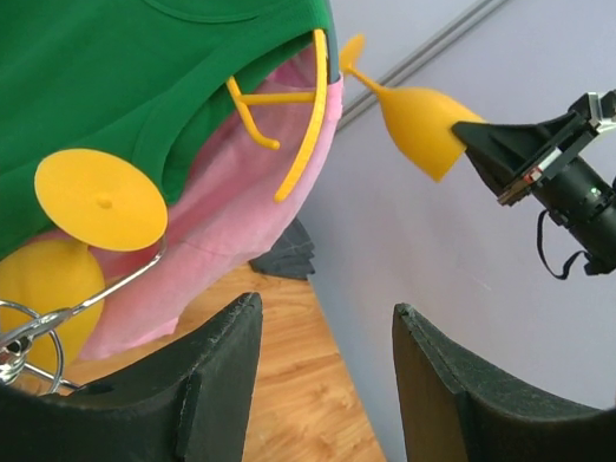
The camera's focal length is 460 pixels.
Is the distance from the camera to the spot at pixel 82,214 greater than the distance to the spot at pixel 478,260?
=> No.
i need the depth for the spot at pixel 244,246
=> ~354 millimeters.
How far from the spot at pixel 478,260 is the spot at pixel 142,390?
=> ~860 millimeters.
